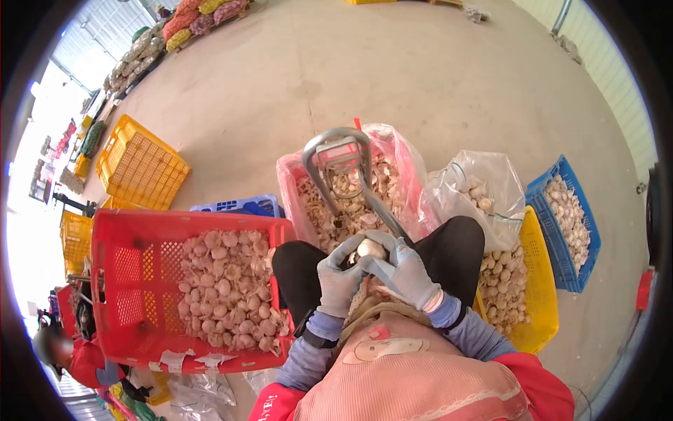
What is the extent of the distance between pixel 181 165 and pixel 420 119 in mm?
1353

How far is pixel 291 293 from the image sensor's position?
465 millimetres

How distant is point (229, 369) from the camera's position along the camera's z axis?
387 millimetres

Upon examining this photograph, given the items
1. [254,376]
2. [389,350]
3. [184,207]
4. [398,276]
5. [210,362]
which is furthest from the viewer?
[184,207]

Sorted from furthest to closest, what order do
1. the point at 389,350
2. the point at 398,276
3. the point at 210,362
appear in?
the point at 210,362
the point at 398,276
the point at 389,350

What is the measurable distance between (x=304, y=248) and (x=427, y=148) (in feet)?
2.722

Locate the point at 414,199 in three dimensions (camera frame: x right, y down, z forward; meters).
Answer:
(0.237, -0.051, 0.604)

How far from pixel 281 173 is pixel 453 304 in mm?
584

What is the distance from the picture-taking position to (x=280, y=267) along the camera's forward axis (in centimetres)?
47.7

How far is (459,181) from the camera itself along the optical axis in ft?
1.547

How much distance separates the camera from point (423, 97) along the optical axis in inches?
39.28

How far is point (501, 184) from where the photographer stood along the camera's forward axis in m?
0.552

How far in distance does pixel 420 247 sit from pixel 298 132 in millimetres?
861

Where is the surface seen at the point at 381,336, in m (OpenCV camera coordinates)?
(0.078, 0.197, 0.312)

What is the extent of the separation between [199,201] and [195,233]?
0.509m

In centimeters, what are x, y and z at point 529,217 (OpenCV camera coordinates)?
(71.6, 0.0, 54.5)

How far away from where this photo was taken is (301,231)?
0.641m

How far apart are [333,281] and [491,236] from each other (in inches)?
16.12

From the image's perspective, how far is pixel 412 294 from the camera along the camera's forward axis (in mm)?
318

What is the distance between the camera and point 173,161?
3.003ft

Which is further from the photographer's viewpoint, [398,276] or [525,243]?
[525,243]

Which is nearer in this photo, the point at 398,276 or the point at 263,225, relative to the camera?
the point at 398,276
